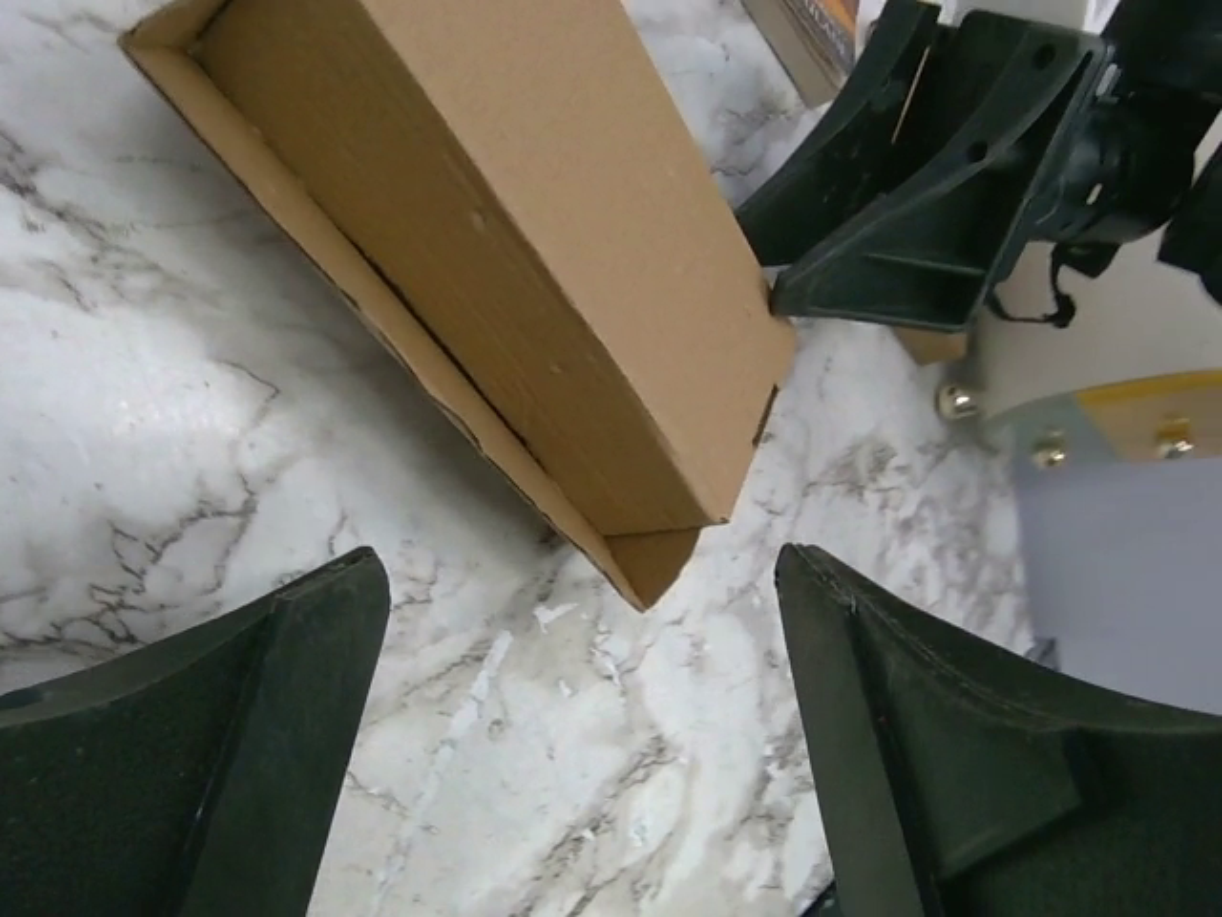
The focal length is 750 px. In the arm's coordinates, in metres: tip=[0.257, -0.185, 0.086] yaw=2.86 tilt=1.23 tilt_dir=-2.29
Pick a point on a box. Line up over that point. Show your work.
Box: at (485, 167)
Where the gripper would land: (368, 568)
Offset right in the picture ≈ -0.011 m, after correcting for the viewing angle (in raw pixels, the point is right of the landing spot)
Offset up in the picture ≈ 0.087 m
Picture right, in the arm's axes = (cos(yaw), sin(yaw)) = (cos(2.86), sin(2.86)) = (-0.961, 0.278)
Picture up, in the arm's axes = (-sin(yaw), cos(yaw)) = (-0.278, -0.961)
Move = offset right × picture right + offset up × picture up = -0.011 × (-0.961, 0.278) + 0.087 × (-0.278, -0.961) = (-0.014, -0.087) m
Target = tip + move = (0.257, -0.185) + (-0.014, -0.087) = (0.243, -0.272) m
Distance to move = √((-0.014)² + (-0.087)²) = 0.088 m
Lined up to begin with (within 0.02 m)? 0.088 ≥ 0.02, so no
